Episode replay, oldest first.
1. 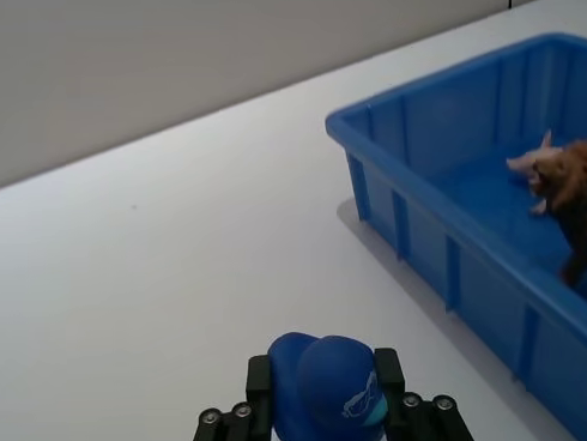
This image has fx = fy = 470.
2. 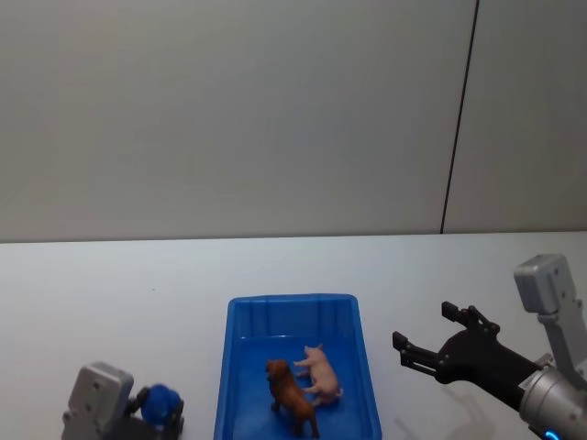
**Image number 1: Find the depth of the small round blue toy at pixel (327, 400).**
6.0 inches.

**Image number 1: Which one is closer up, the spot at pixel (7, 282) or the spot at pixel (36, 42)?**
The spot at pixel (7, 282).

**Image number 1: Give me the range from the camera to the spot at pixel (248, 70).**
20.1 inches.

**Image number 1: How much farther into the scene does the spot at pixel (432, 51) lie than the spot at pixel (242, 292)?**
9.7 inches.

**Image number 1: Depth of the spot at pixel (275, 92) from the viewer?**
20.2 inches.

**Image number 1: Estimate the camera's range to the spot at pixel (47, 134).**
18.2 inches.

